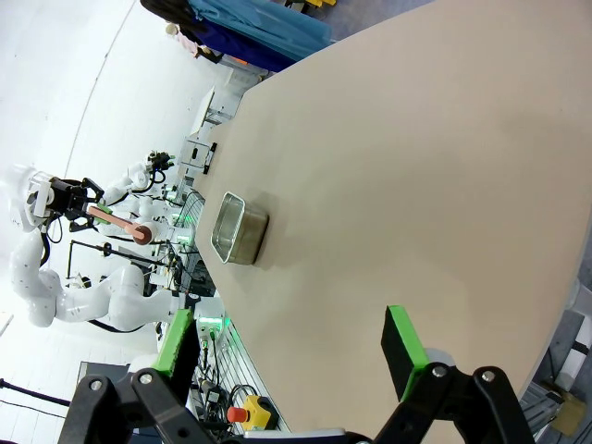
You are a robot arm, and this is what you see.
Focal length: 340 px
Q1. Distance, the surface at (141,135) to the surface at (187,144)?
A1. 2.55 meters

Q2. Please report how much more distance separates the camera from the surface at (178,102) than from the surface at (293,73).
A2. 3.99 meters

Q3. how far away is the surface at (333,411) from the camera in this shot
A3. 0.33 meters

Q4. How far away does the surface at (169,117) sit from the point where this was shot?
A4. 4.72 meters

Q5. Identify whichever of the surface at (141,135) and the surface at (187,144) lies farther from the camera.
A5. the surface at (141,135)

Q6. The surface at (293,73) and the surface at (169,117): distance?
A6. 4.63 meters

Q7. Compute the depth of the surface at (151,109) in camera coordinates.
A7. 4.55 meters

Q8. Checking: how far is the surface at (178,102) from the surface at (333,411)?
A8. 5.25 meters

